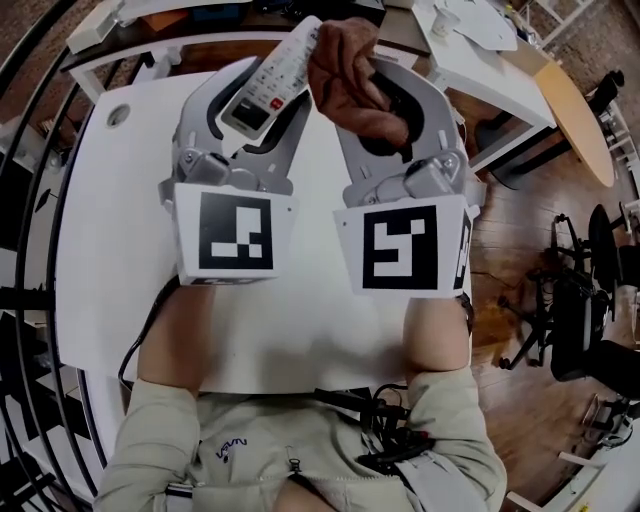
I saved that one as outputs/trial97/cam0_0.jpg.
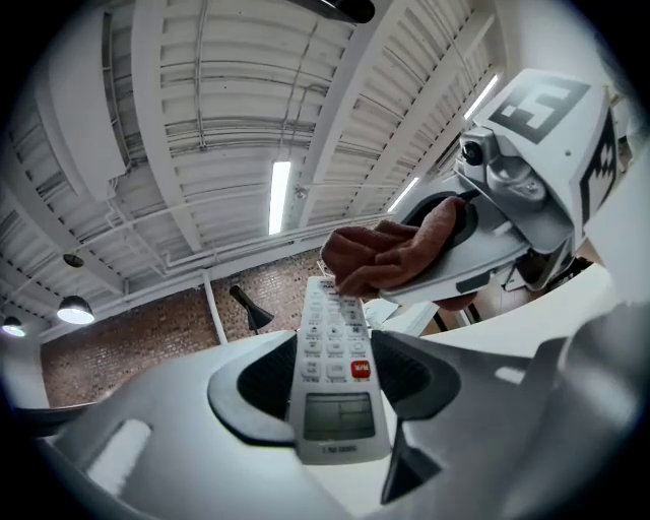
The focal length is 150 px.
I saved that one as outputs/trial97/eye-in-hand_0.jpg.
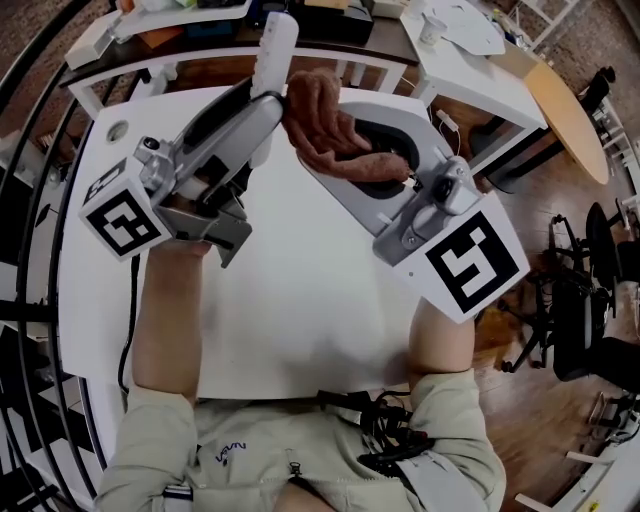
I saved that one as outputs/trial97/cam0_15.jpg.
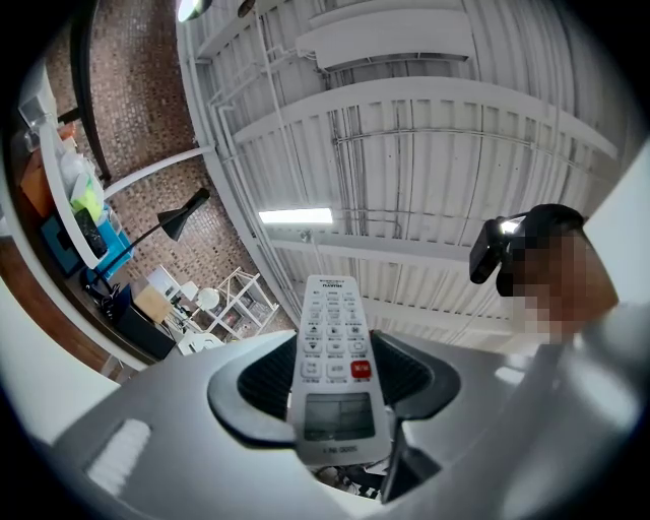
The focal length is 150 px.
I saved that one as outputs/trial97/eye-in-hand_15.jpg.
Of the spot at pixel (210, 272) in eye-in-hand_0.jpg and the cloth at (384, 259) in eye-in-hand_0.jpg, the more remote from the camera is the spot at pixel (210, 272) in eye-in-hand_0.jpg.
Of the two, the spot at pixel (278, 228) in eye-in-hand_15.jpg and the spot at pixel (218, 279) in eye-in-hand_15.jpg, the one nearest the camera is the spot at pixel (218, 279) in eye-in-hand_15.jpg.
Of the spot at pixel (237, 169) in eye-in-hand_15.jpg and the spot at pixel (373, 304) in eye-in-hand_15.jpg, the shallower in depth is the spot at pixel (237, 169) in eye-in-hand_15.jpg.
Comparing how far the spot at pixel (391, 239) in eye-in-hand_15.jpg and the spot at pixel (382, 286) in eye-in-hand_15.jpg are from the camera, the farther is the spot at pixel (382, 286) in eye-in-hand_15.jpg.
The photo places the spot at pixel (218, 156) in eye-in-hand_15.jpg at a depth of 2.02 m.
